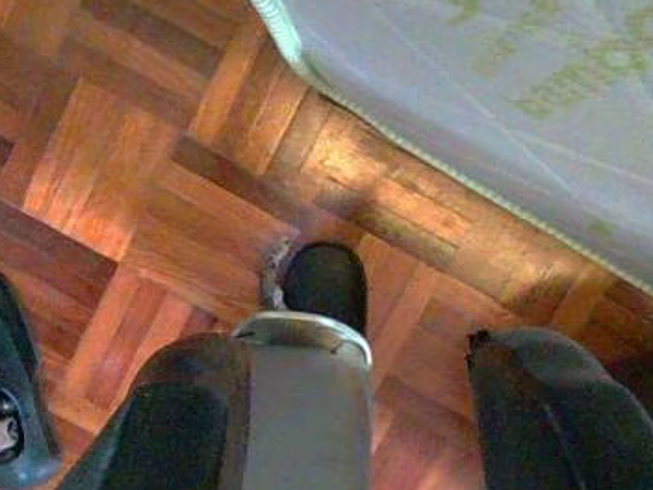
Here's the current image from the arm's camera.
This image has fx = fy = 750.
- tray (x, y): no tray visible
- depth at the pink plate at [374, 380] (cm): not in the image
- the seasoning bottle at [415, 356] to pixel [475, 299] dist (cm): no seasoning bottle visible
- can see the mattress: yes
